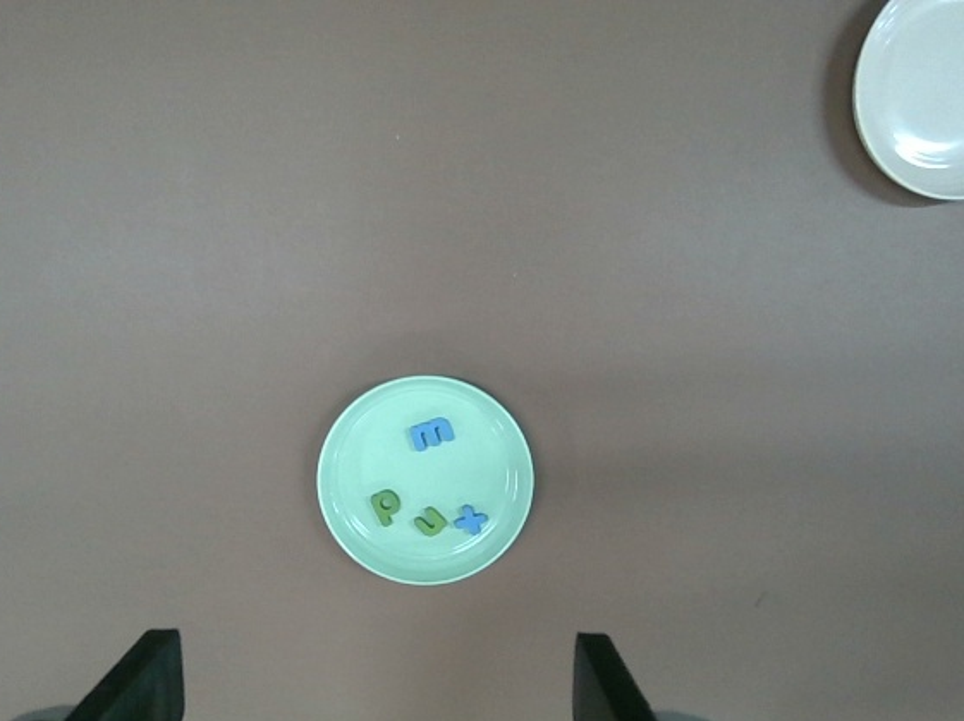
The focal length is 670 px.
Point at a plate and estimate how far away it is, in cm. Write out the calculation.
Pixel: (427, 459)
Edges: (318, 480), (533, 480)
Apparent size = 533 - 318 = 215 px
Real size ≈ 20.0 cm
Depth = focal length · real size / apparent size = 670 · 20.0 / 215 = 62.3 cm
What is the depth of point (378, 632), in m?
0.667
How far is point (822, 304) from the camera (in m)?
0.621
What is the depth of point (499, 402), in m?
0.631
